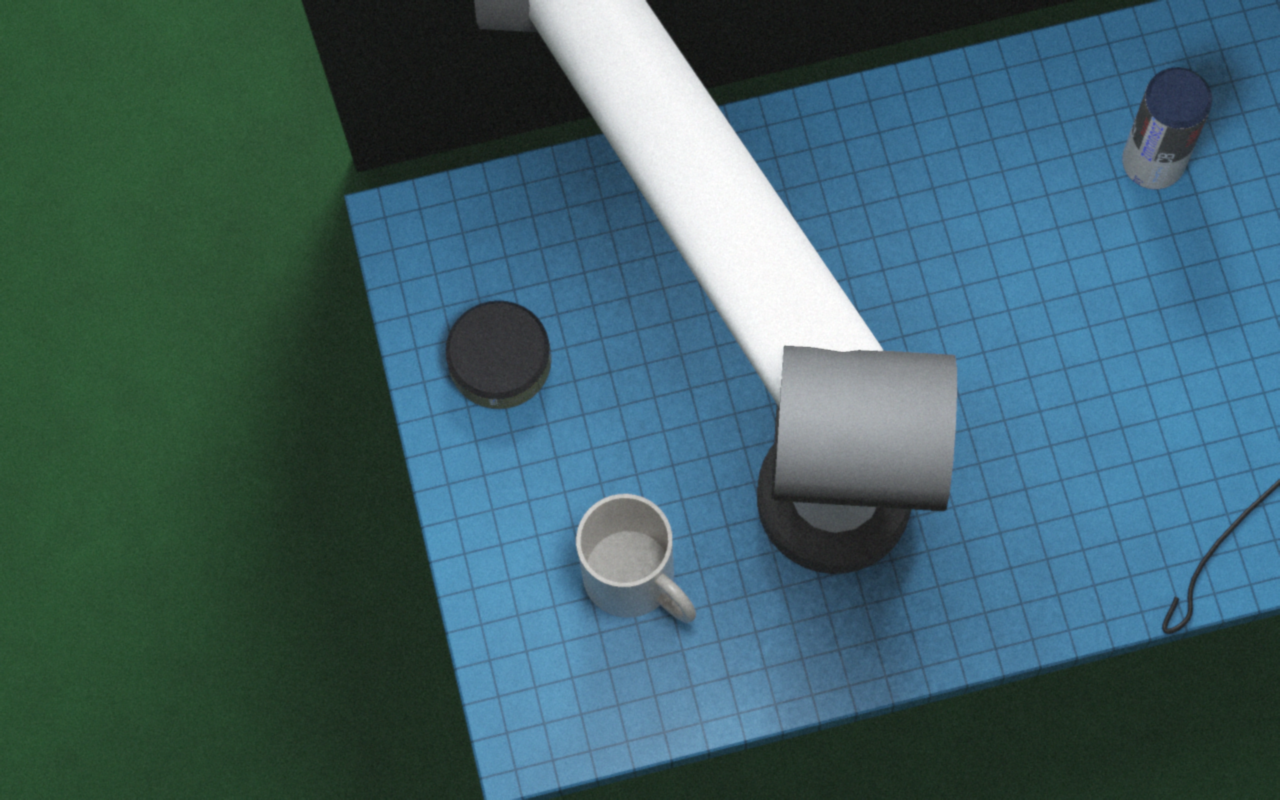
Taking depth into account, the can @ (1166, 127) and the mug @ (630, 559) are two feet apart.
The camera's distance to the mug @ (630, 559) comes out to seven feet.
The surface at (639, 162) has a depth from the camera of six feet.
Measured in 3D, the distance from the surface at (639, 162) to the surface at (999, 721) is four feet.
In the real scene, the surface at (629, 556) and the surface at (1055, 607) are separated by one foot, point to point.
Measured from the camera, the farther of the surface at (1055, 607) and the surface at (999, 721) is the surface at (999, 721).
